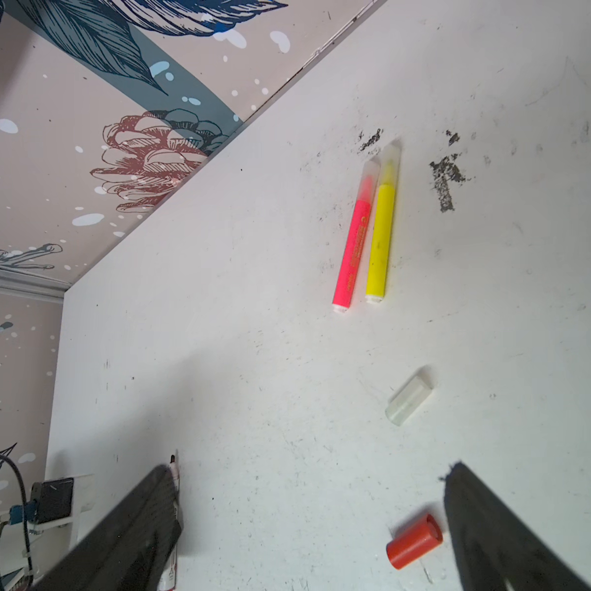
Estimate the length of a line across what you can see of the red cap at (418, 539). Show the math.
Real size ≈ 4.1 cm
Opposite edges: (389, 559), (438, 526)
Size in the image = √((438 - 389)² + (559 - 526)²) = 59 px
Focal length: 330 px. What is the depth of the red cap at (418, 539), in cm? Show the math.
Depth = focal length × real size / size in the image = 330 × 4.1 / 59 = 22.9 cm
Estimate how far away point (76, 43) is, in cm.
38.9
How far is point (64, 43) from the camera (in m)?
0.387
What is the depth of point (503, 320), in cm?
23.0
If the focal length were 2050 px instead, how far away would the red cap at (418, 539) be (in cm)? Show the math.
Depth = focal length × real size / size in the image = 2050 × 4.1 / 59 = 142.5 cm
